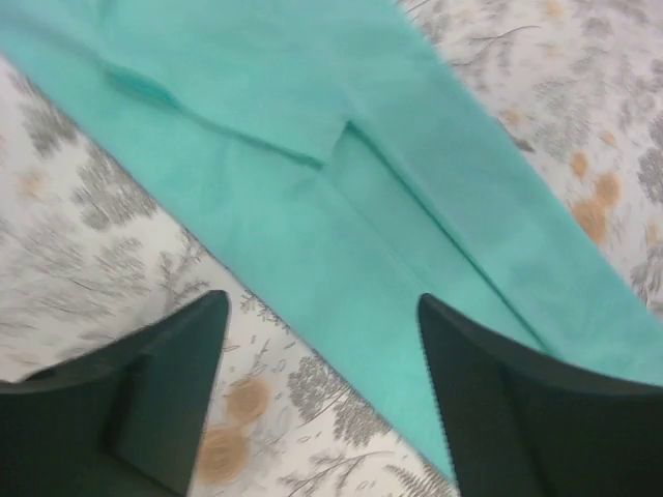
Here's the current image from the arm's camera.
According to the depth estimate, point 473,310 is 13 inches from the camera.
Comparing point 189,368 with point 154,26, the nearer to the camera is point 189,368.
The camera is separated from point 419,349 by 13 inches.
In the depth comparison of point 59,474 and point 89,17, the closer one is point 59,474.
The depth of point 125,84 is 11 inches.
